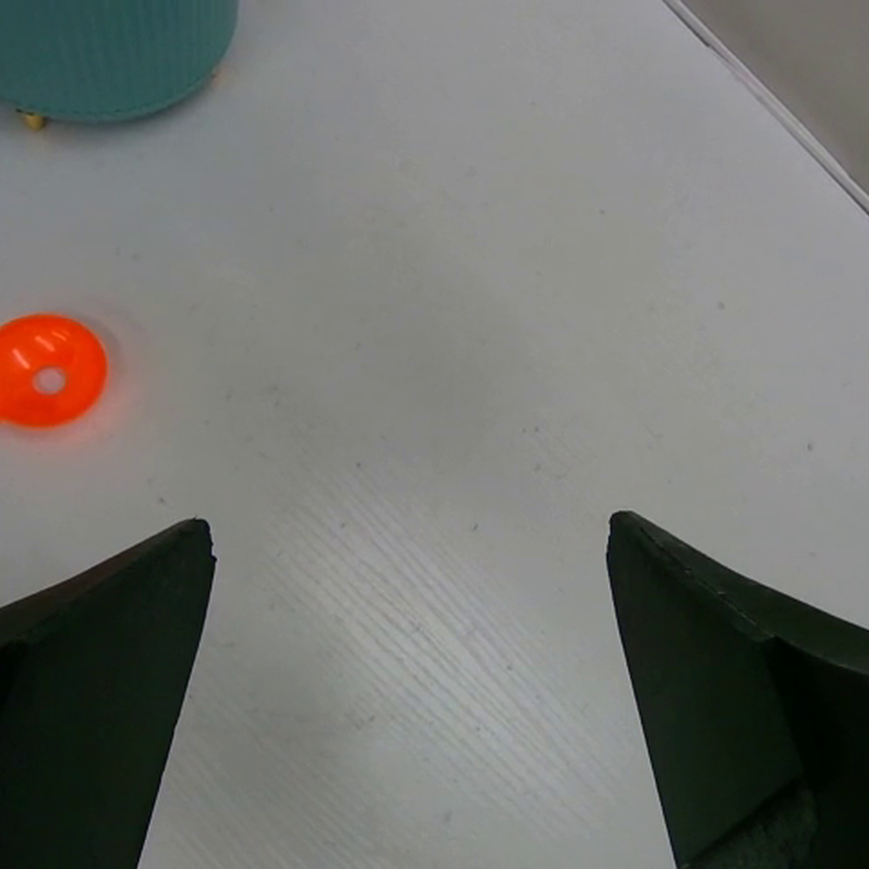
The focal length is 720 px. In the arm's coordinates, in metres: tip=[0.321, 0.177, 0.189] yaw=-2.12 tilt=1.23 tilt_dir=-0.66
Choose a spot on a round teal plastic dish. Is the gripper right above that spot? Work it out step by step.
Round teal plastic dish: pixel (55, 58)
Where the gripper would land: (312, 615)
Offset right in the image ≈ -0.117 m
Offset up in the image ≈ 0.201 m
Image right, in the arm's axes = (cos(yaw), sin(yaw)) = (cos(-2.12), sin(-2.12)) = (-0.522, -0.853)
Image up, in the arm's axes = (-sin(yaw), cos(yaw)) = (0.853, -0.522)
Move = offset right · image right + offset up · image up = -0.117 · (-0.522, -0.853) + 0.201 · (0.853, -0.522) = (0.233, -0.005) m
Target = tip + move = (0.321, 0.177) + (0.233, -0.005) = (0.554, 0.172) m
Distance to move = √(0.233² + (-0.005)²) = 0.233 m
Lined up (within 0.02 m)? 0.233 ≥ 0.02, so no
